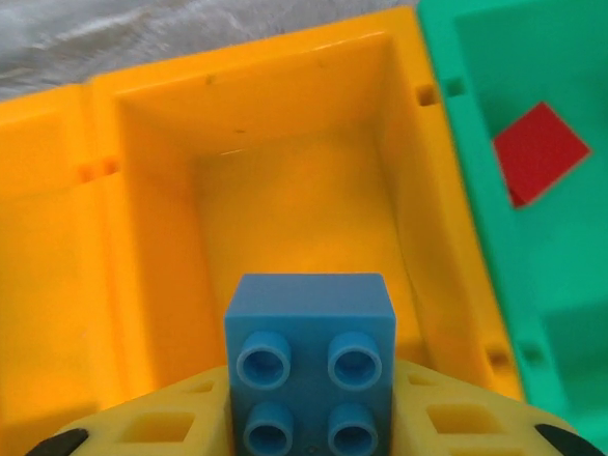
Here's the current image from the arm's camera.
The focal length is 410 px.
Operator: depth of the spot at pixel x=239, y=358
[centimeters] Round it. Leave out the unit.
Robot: 7
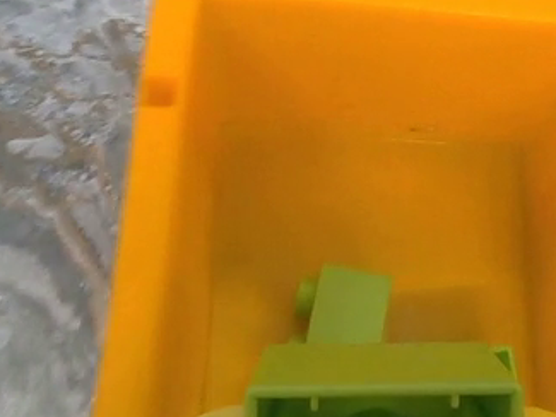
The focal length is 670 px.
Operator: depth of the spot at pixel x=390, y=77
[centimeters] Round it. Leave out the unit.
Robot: 17
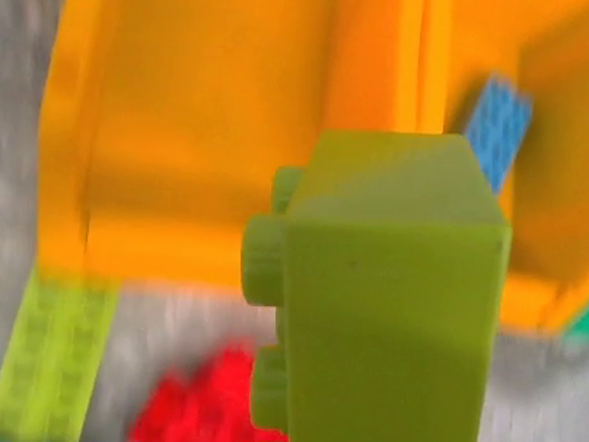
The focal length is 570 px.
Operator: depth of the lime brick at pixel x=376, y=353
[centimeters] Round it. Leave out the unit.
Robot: 5
